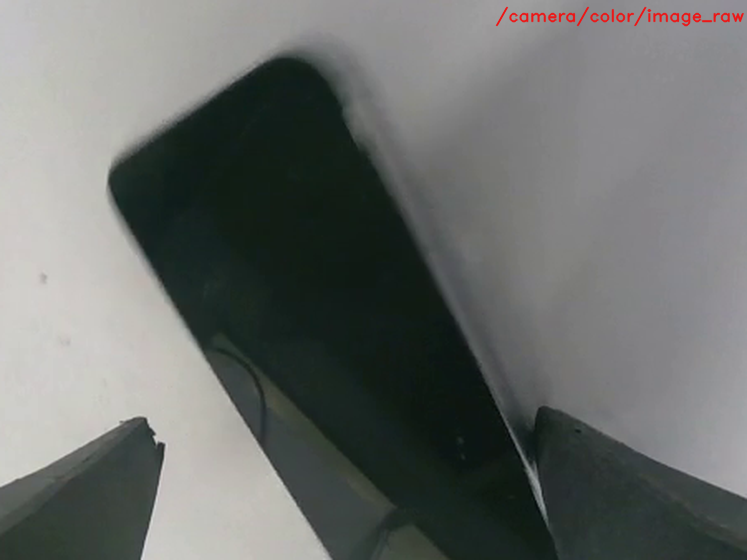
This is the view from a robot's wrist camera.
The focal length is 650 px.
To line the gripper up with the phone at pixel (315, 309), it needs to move 0.007 m left.
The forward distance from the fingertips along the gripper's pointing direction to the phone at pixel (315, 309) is 0.022 m.
